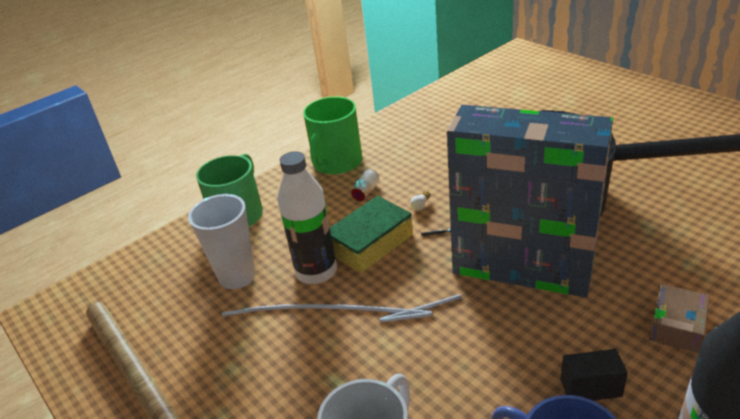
Euclidean the battery near [365, 185]–the spot at pixel [724, 364]	0.59 meters
camera range to the box near [526, 195]	0.70 meters
the battery near [365, 185] compared to the spot at pixel [686, 334], nearer	the spot at pixel [686, 334]
nearest pick (the spot at pixel [476, 230], the bulb near [420, 201])	the spot at pixel [476, 230]
